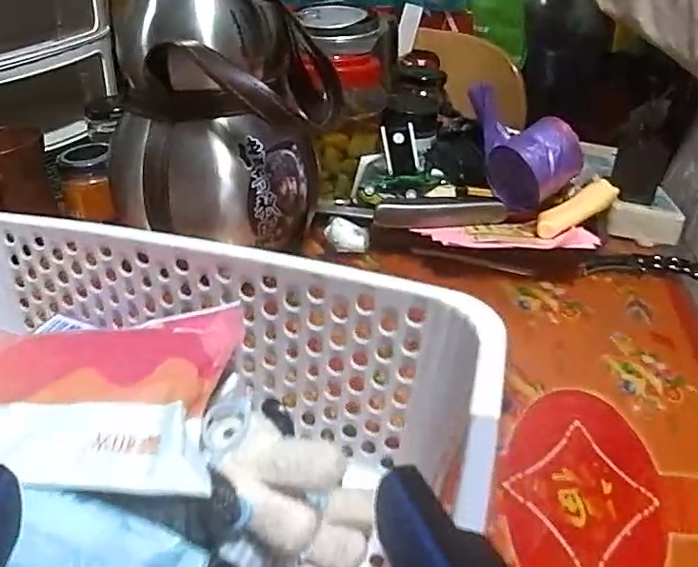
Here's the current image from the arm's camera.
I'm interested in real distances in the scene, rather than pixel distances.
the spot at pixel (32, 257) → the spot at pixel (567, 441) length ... 35 cm.
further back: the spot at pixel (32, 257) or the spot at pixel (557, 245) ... The spot at pixel (557, 245).
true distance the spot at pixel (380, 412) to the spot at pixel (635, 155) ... 44 cm.
